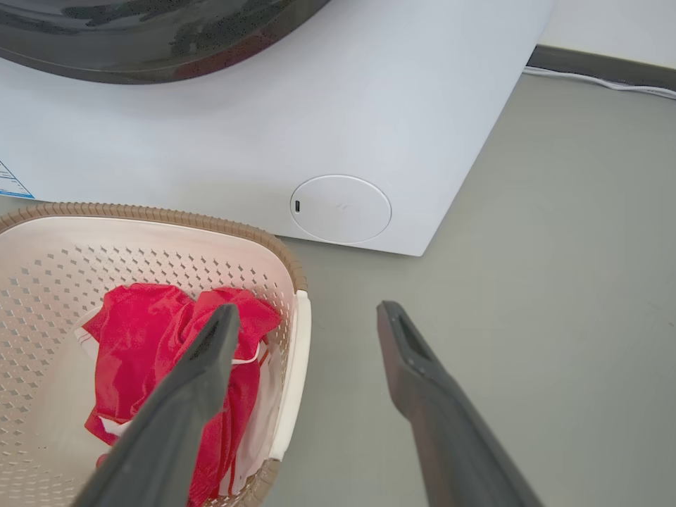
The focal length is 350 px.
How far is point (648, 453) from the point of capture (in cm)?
31.9

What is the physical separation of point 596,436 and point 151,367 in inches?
16.35

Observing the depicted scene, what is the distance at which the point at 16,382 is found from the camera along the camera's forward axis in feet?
0.884

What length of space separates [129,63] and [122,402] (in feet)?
0.906

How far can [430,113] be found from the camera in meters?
0.298

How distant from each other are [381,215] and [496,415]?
0.229m

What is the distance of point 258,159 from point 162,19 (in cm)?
14.0

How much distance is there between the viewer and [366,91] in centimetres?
28.5

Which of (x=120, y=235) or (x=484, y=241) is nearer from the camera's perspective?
(x=120, y=235)

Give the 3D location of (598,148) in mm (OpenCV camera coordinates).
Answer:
(401, -162, 582)

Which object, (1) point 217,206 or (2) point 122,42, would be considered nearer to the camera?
(2) point 122,42

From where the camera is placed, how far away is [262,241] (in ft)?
0.898

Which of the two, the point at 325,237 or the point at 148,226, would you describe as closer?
the point at 148,226

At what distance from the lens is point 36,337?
0.292 metres

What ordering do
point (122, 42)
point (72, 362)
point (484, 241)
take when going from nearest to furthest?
point (122, 42)
point (72, 362)
point (484, 241)

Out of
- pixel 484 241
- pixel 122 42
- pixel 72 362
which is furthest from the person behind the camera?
pixel 484 241

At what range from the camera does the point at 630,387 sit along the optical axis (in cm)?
35.5

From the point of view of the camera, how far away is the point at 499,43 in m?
0.253

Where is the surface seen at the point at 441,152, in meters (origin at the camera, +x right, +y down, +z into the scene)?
(0.091, -0.090, 0.328)

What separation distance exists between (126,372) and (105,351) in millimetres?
44

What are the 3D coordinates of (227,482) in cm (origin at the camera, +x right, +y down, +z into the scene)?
(-7.8, 16.3, 22.7)

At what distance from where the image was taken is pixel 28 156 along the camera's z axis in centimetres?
36.4

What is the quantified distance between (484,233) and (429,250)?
7.8 cm
